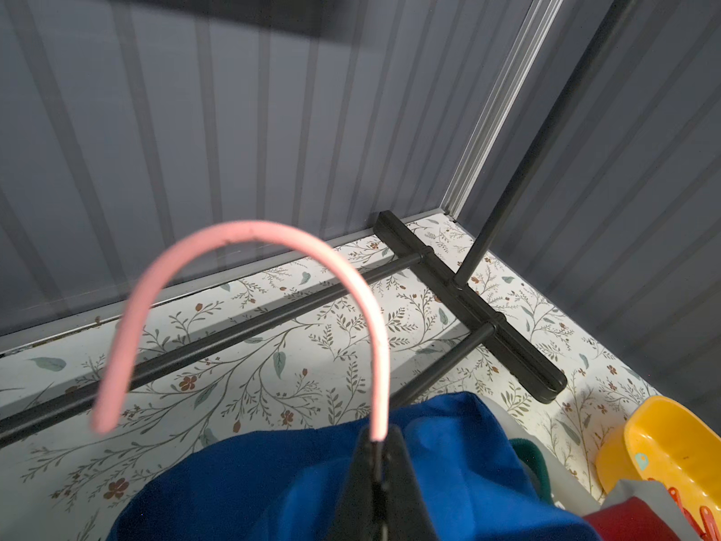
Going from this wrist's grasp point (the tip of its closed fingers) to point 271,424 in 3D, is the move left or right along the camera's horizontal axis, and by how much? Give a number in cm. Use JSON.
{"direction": "left", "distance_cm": 9.6}

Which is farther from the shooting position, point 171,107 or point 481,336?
point 481,336

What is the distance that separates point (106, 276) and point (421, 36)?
488 millimetres

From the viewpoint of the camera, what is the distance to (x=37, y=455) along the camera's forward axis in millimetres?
261

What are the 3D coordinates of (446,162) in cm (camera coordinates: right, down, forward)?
(19.0, -22.0, 64.8)

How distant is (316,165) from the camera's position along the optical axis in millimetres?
443

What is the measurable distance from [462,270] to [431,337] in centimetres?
10.8

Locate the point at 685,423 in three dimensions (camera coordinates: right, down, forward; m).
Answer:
(0.415, 0.182, 0.361)

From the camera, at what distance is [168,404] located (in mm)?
306

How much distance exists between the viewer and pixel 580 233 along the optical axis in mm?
555

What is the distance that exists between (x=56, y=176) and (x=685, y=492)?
0.749 meters

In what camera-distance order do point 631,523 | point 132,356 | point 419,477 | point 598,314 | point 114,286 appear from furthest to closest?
point 598,314, point 114,286, point 631,523, point 419,477, point 132,356

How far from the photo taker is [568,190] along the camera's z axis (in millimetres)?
550

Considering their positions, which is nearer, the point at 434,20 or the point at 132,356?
the point at 132,356

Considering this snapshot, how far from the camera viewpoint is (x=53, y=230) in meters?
0.306

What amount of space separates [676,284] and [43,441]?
2.672 feet

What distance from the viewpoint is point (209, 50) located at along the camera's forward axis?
0.943 feet

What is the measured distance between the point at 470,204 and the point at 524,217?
5.38 inches

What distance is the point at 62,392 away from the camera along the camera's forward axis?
29.4 cm

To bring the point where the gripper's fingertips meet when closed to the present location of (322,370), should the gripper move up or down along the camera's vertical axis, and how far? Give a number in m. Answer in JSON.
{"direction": "down", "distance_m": 0.062}

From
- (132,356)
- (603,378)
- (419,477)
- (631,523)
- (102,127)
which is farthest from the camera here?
(603,378)

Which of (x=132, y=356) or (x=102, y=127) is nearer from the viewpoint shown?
(x=132, y=356)

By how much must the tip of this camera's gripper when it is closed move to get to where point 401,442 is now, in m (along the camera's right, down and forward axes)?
(0.006, -0.005, -0.010)

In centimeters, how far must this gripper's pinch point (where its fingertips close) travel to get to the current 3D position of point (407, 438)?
7.0

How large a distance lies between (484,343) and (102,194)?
494 millimetres

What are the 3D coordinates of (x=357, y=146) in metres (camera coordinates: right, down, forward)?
(-0.003, -0.178, 0.468)

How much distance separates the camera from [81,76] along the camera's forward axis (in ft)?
0.824
